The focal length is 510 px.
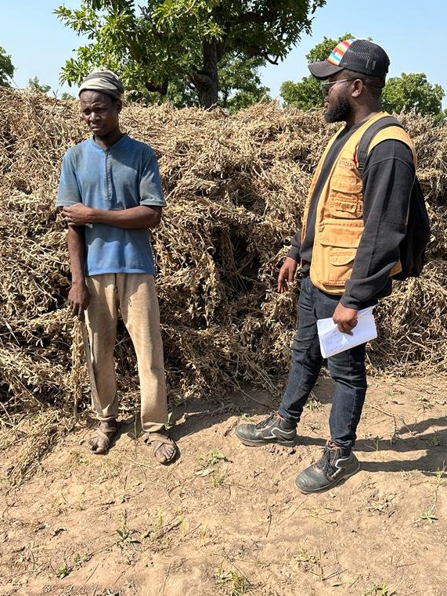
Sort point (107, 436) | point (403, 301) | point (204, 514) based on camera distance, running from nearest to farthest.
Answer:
point (204, 514), point (107, 436), point (403, 301)

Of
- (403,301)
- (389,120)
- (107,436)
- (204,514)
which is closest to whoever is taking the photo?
(389,120)

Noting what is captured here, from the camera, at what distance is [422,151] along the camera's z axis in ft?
16.6

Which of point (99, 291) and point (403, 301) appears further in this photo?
point (403, 301)

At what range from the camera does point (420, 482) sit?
282cm

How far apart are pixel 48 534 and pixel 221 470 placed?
0.98 meters

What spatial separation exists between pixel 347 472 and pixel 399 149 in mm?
1720

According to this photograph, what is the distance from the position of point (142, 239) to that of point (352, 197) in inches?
47.1

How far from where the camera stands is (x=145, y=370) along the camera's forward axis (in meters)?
3.10

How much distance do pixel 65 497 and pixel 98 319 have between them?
101cm

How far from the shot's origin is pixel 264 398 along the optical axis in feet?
12.5

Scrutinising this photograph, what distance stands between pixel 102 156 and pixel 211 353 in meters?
1.67

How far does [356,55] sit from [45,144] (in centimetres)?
261

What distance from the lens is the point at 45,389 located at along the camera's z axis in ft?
11.9

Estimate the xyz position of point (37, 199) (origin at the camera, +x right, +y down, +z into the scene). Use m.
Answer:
(-1.29, -0.69, 3.58)

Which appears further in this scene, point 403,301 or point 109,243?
point 403,301

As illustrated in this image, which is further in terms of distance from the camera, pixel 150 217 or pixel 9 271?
pixel 9 271

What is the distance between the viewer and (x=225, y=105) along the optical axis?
13239mm

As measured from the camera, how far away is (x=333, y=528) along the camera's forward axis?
253cm

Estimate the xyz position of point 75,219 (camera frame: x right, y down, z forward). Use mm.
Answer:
(-802, -427, 2796)

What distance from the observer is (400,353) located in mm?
4496

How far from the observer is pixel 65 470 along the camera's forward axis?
3.11 m

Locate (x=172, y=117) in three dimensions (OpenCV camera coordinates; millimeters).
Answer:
(-477, -1697, 4809)
